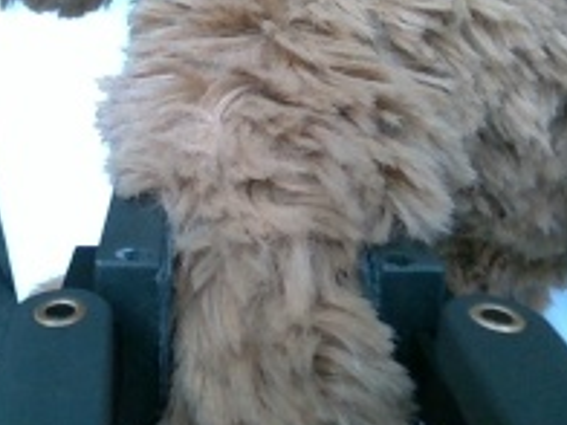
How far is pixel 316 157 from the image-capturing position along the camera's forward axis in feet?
0.28

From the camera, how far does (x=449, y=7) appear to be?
92 mm

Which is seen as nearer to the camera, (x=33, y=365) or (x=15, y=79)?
(x=33, y=365)

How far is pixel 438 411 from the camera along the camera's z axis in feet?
0.26

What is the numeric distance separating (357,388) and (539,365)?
20 mm

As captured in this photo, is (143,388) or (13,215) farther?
(13,215)

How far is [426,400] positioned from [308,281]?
0.065ft

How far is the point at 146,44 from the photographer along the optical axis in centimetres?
9.7

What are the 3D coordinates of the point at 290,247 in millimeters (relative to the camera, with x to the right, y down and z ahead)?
(1, 4, 81)

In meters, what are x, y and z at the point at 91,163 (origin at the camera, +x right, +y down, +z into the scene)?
(-0.088, -0.022, 0.278)

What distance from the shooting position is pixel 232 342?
7.7 centimetres

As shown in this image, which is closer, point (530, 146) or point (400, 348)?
point (400, 348)

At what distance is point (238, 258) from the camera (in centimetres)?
8.0

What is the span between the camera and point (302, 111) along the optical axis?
86 millimetres

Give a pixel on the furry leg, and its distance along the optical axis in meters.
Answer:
(273, 307), 0.079 meters

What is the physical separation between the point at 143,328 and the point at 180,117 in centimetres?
3.1

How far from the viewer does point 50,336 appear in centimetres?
6.4

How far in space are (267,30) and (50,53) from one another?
0.25 m
